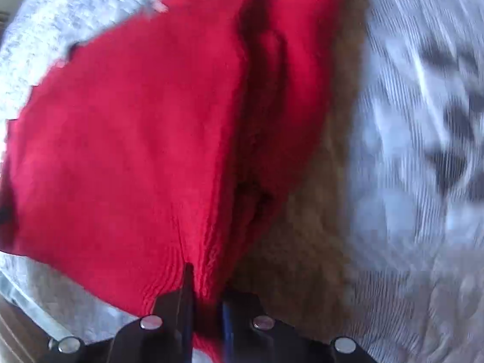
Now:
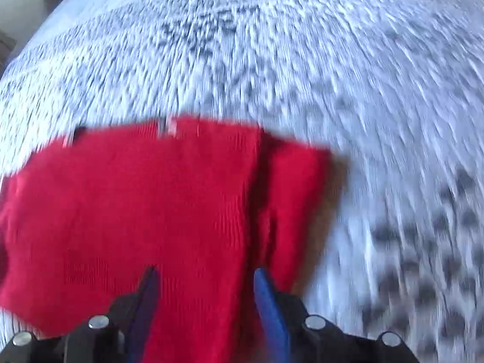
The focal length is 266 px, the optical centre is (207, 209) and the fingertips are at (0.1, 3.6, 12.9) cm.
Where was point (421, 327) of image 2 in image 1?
out of view
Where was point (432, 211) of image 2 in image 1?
out of view
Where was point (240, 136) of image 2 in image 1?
out of view
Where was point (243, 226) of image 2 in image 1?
[240, 62]
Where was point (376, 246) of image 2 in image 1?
[431, 70]
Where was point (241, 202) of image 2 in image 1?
[236, 40]
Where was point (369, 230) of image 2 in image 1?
[415, 51]
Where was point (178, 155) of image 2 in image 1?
[167, 29]
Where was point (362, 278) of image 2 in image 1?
[424, 110]
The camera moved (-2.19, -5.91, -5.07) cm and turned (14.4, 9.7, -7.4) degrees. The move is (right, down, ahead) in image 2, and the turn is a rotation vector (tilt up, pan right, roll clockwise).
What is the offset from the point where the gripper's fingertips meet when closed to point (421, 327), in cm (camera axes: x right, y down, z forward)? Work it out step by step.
Match in image 1: out of view, so can't triangulate
Depth: about 13.6 cm
Right of the camera: about 16.2 cm
Down from the camera: about 8.9 cm
Offset = (right, down, depth) - fingertips = (16.2, 8.9, 13.6) - (0.1, 3.6, 12.9) = (16.1, 5.3, 0.7) cm
Between the fingers? no
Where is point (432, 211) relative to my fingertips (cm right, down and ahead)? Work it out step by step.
Match in image 1: out of view, so can't triangulate
Depth: about 15.6 cm
Right of the camera: about 18.2 cm
Down from the camera: about 0.1 cm
Offset = (right, down, depth) - fingertips = (18.2, 0.1, 15.6) - (0.1, 3.6, 12.9) = (18.1, -3.5, 2.7) cm
Between the fingers? no
